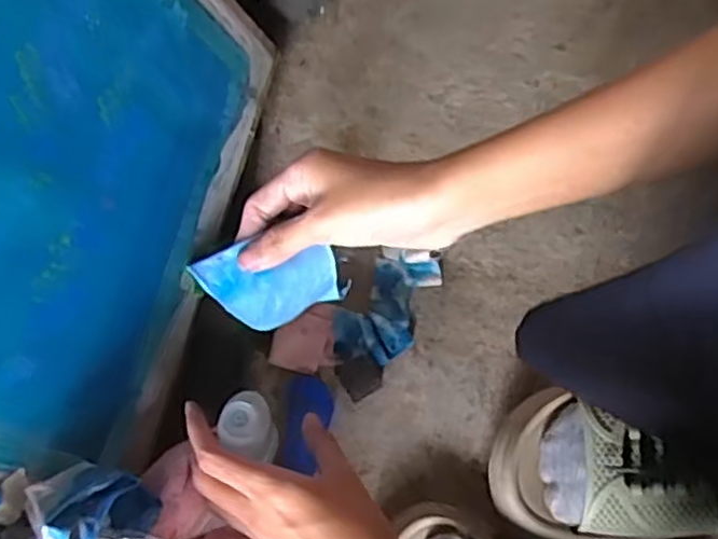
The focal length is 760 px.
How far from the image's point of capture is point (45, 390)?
40.0 centimetres

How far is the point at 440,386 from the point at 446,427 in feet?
0.093

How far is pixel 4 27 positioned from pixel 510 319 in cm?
36.8

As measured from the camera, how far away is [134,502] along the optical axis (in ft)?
1.316

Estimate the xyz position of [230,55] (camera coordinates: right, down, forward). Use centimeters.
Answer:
(-8.6, -14.2, 50.9)

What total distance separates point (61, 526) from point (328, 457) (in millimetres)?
145

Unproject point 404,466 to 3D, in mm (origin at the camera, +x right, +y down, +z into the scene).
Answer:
(31, 133, 507)

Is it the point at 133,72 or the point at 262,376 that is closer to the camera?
the point at 133,72

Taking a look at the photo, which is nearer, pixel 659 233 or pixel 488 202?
pixel 488 202

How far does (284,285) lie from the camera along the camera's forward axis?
1.392 feet

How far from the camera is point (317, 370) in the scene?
20.34 inches

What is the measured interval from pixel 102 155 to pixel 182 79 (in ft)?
0.264

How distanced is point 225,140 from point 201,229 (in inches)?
2.60

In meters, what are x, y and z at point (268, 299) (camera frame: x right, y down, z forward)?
(-0.050, 0.017, 0.419)

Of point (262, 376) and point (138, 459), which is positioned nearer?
point (138, 459)

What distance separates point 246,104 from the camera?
0.527m

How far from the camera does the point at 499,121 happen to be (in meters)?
0.588

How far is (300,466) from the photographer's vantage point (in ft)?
1.633

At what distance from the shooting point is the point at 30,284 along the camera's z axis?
1.283 ft

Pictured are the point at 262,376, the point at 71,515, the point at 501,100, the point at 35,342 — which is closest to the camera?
the point at 71,515

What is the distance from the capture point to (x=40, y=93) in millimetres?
392

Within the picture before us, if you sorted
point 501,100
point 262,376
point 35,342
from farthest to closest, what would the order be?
point 501,100
point 262,376
point 35,342

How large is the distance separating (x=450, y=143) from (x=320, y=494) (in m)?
0.300
